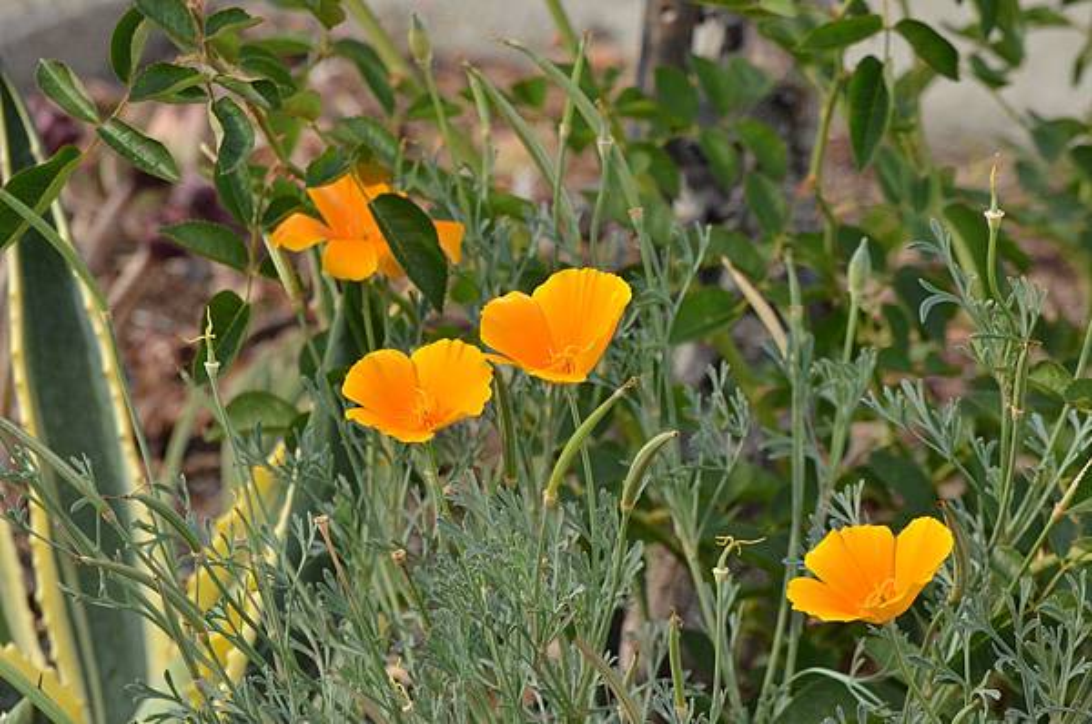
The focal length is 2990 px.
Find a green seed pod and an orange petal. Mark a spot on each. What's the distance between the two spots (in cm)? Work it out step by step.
Green seed pod: at (579, 442), depth ≈ 94.1 cm
Orange petal: at (583, 313), depth ≈ 100.1 cm
Offset in the image plane ≈ 4.2 cm
Depth offset = 100.1 - 94.1 = 6.0 cm
Distance = √(offset in the image plane² + depth offset²) = √(4.2² + 6.0²) = 7.3 cm
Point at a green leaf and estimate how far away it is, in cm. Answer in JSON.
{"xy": [414, 244], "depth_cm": 110.2}
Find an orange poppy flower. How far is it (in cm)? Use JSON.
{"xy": [353, 231], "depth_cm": 113.5}
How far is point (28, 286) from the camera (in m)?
1.386
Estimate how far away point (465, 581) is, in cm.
100.2
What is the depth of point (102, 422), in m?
1.375
